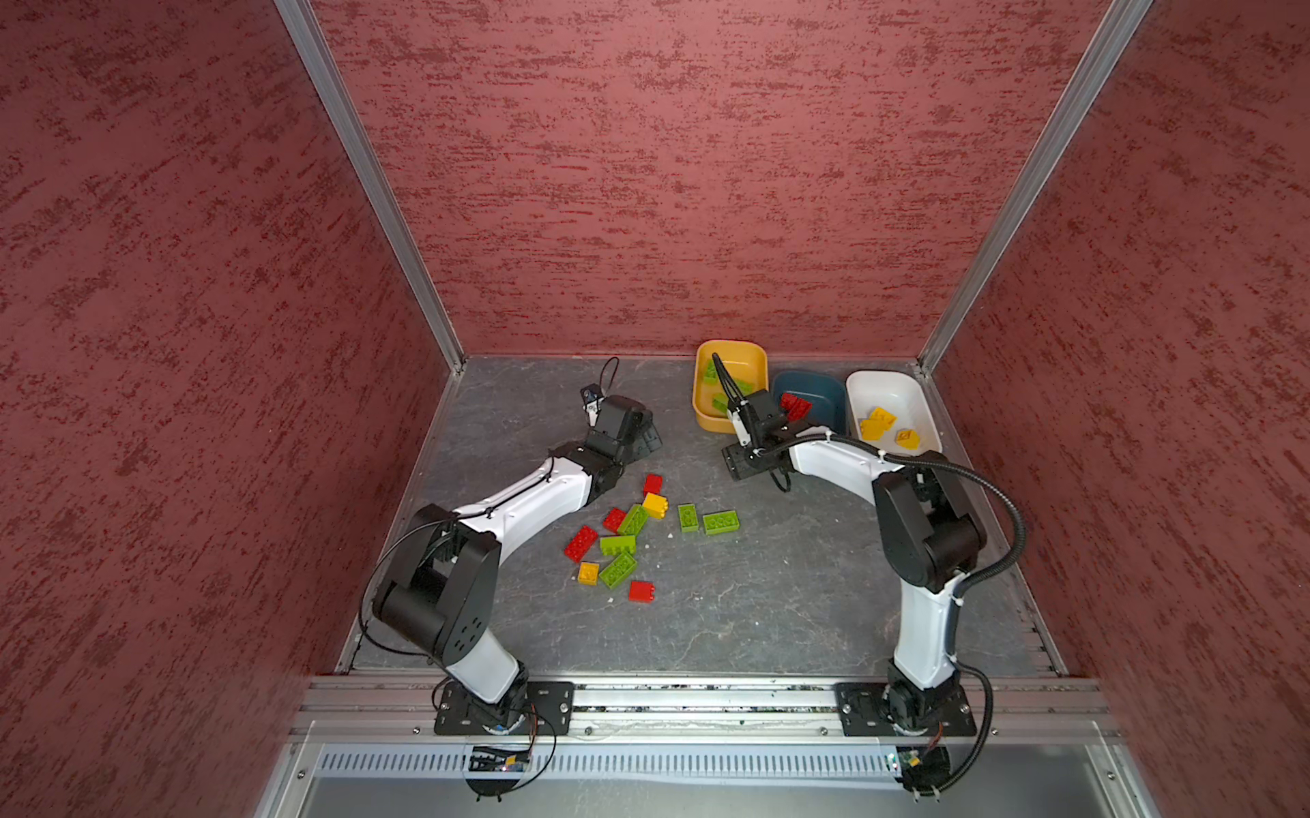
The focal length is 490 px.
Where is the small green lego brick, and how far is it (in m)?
(688, 516), 0.947 m
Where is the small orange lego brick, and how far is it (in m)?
(588, 574), 0.883 m
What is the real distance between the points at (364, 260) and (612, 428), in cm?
60.5
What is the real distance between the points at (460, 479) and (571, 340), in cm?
42.6
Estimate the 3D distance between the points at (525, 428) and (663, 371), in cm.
35.5
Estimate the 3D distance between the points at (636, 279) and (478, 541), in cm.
75.2
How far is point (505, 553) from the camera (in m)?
0.515
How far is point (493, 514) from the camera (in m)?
0.505
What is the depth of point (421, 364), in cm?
111.8
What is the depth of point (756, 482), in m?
1.026
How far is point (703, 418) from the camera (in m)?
1.052
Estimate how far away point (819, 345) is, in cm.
124.3
